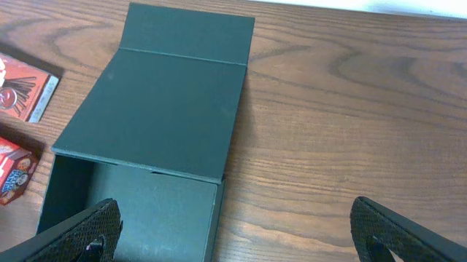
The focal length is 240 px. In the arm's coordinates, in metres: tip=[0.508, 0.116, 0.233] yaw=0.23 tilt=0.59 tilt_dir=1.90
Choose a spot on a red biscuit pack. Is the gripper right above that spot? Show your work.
Red biscuit pack: pixel (18, 161)
Going straight down, the gripper lands at: (243, 181)
Offset right in the image ≈ -0.311 m
Offset up in the image ≈ 0.023 m
Image right, in the arm's axes = (cos(yaw), sin(yaw)) = (cos(0.23), sin(0.23)) = (0.974, 0.228)
Image up, in the arm's axes = (-sin(yaw), cos(yaw)) = (-0.228, 0.974)
Move = offset right * image right + offset up * image up = -0.311 * (0.974, 0.228) + 0.023 * (-0.228, 0.974) = (-0.308, -0.049) m
Goal = tip + move = (0.508, 0.116) + (-0.308, -0.049) = (0.200, 0.067) m
Length of the move = sqrt((-0.308)^2 + (-0.049)^2) = 0.312 m
Lined up (within 0.02 m)? 0.312 >= 0.02, so no
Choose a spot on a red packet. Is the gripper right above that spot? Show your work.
Red packet: pixel (28, 84)
Going straight down, the gripper lands at: (243, 181)
Offset right in the image ≈ -0.320 m
Offset up in the image ≈ 0.139 m
Image right, in the arm's axes = (cos(yaw), sin(yaw)) = (cos(0.23), sin(0.23)) = (0.974, 0.228)
Image up, in the arm's axes = (-sin(yaw), cos(yaw)) = (-0.228, 0.974)
Move = offset right * image right + offset up * image up = -0.320 * (0.974, 0.228) + 0.139 * (-0.228, 0.974) = (-0.343, 0.062) m
Goal = tip + move = (0.508, 0.116) + (-0.343, 0.062) = (0.165, 0.178) m
Length of the move = sqrt((-0.343)^2 + 0.062^2) = 0.349 m
Lined up (within 0.02 m)? 0.349 >= 0.02, so no
